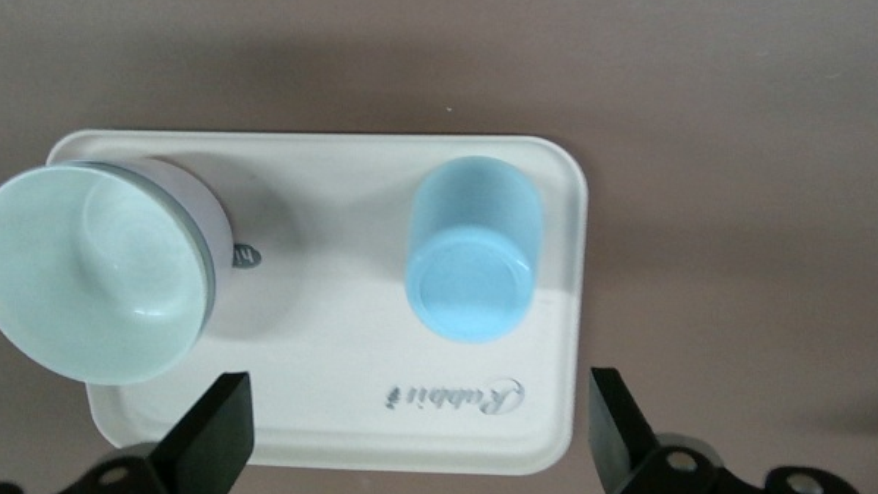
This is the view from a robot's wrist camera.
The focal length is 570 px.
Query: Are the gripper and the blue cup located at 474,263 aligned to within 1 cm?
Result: nope
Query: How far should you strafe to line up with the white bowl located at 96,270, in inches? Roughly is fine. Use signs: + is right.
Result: -8
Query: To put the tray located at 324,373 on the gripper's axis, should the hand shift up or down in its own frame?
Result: down
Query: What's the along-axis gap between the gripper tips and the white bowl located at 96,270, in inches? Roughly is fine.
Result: 6
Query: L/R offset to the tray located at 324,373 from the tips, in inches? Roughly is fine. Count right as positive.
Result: -3
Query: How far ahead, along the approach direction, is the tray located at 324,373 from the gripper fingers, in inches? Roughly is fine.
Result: 7
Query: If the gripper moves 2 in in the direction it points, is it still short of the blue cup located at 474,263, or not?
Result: yep
